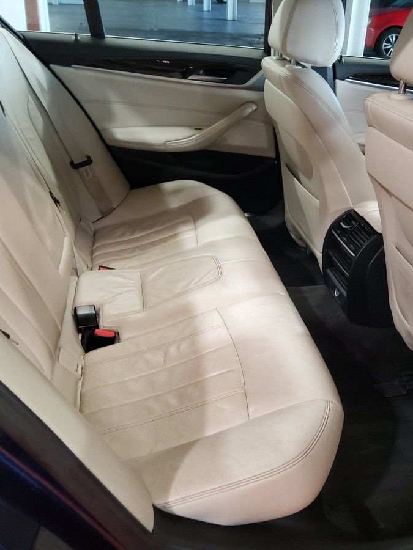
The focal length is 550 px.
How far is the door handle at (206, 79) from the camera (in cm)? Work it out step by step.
Endpoints: (188, 76), (223, 81)
Physical span ~ 12.3 cm
Apparent span = sqrt((223 - 188)**2 + (81 - 76)**2) = 35 px
Distance = focal length * physical span / apparent span = 550 * 12.3 / 35 = 193.3 cm
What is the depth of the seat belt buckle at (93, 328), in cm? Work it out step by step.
Endpoints: (89, 304), (103, 347)
Physical span ~ 10.6 cm
Apparent span = sqrt((103 - 89)**2 + (347 - 304)**2) = 45 px
Distance = focal length * physical span / apparent span = 550 * 10.6 / 45 = 129.6 cm
